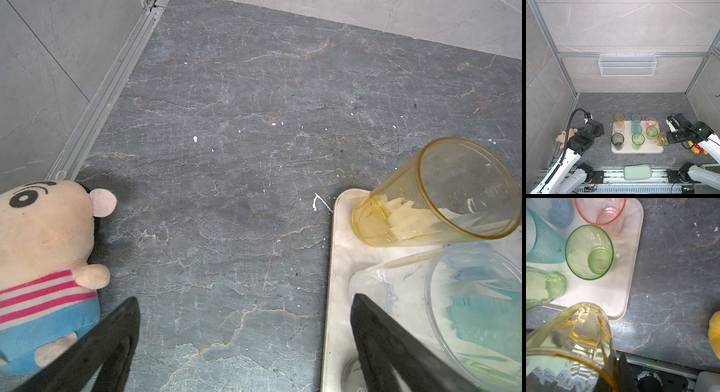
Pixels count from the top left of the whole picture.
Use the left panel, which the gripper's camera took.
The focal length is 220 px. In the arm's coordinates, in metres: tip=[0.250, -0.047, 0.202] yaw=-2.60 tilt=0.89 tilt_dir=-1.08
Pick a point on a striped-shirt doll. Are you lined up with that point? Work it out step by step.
Striped-shirt doll: at (29, 258)
Going straight down, the gripper lands at: (237, 299)
Gap right in the image ≈ -0.193 m
Gap up in the image ≈ 0.033 m
Image right, in the arm's axes = (cos(yaw), sin(yaw)) = (cos(-2.60), sin(-2.60)) = (-0.857, -0.516)
Image up, in the arm's axes = (-sin(yaw), cos(yaw)) = (0.516, -0.857)
Move = gap right * image right + gap up * image up = -0.193 * (-0.857, -0.516) + 0.033 * (0.516, -0.857) = (0.182, 0.071) m
New position = tip + move = (0.250, -0.047) + (0.182, 0.071) = (0.432, 0.024) m
Distance to move = sqrt(0.182^2 + 0.071^2) = 0.195 m
Lined up (within 0.02 m)? 0.195 >= 0.02, so no
